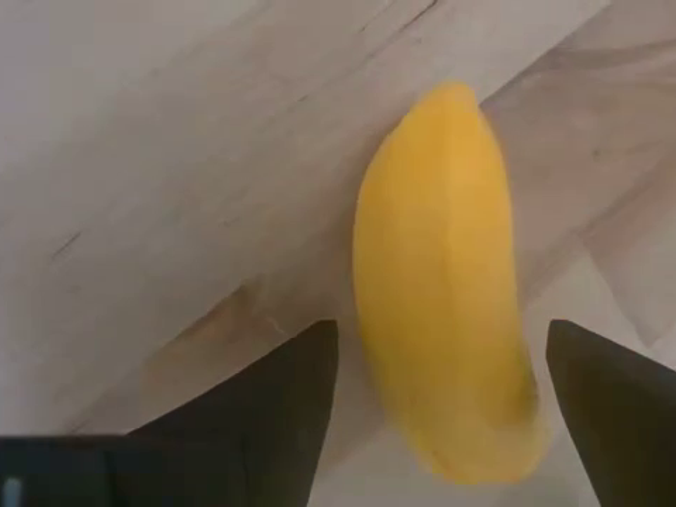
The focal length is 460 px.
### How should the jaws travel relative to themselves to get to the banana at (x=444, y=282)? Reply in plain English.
The displacement from the fingertips to the banana at (x=444, y=282) in the end-effector frame is 3 mm to the left, 22 mm up and 19 mm back.

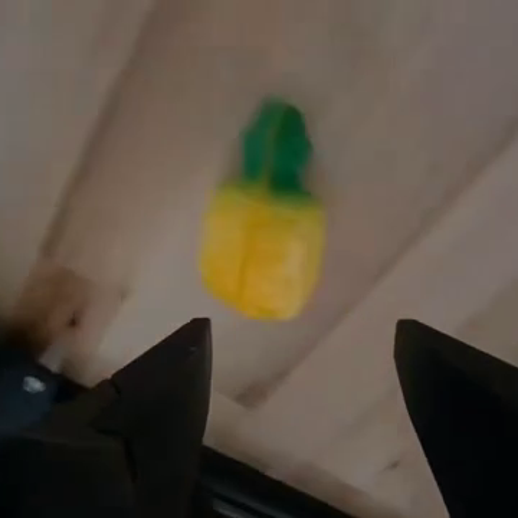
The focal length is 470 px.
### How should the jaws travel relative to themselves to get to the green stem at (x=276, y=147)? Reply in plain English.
The displacement from the fingertips to the green stem at (x=276, y=147) in the end-effector frame is 5 mm to the left, 38 mm up and 70 mm forward.

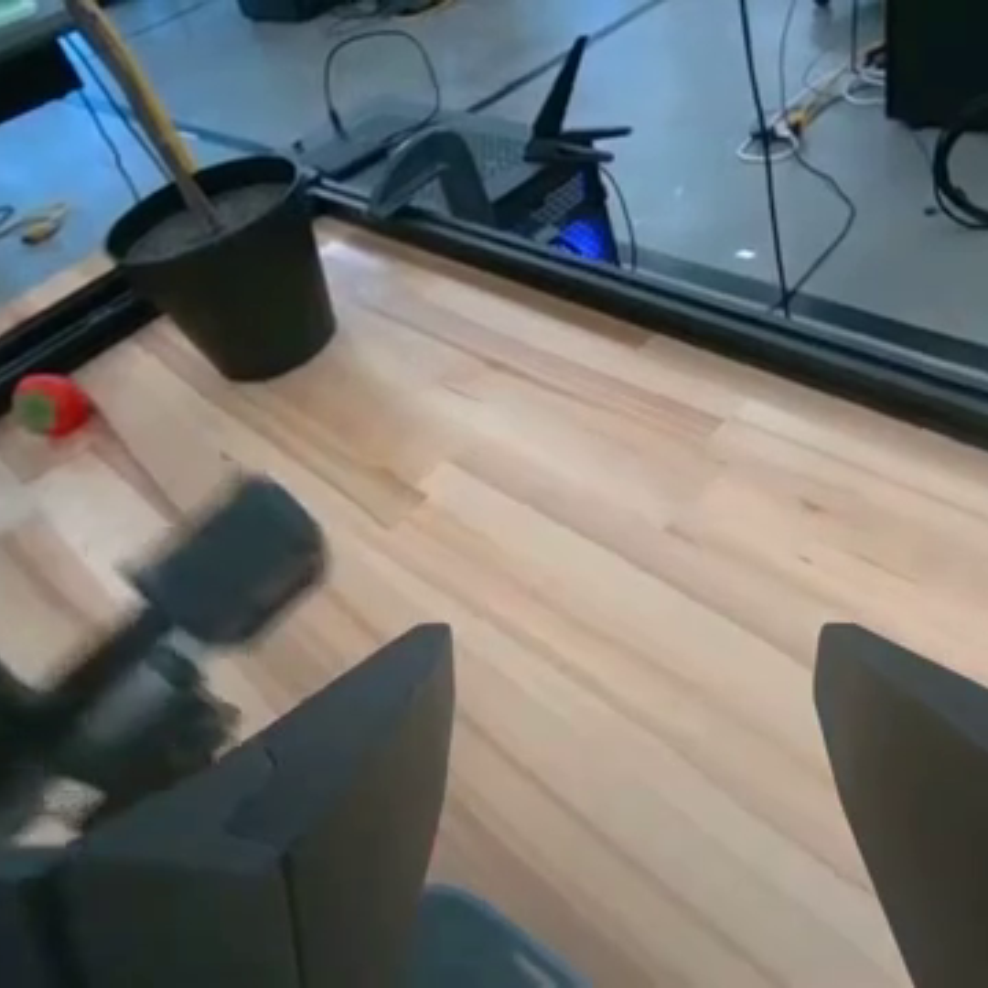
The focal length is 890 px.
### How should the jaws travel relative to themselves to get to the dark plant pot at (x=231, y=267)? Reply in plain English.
The displacement from the fingertips to the dark plant pot at (x=231, y=267) in the end-effector frame is 192 mm to the left, 4 mm up and 401 mm forward.

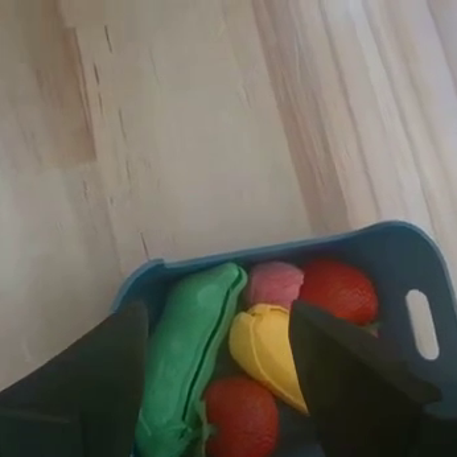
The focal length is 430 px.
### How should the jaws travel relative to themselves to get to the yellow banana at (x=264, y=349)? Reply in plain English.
The displacement from the fingertips to the yellow banana at (x=264, y=349) in the end-effector frame is 24 mm to the right, 52 mm down and 59 mm forward.

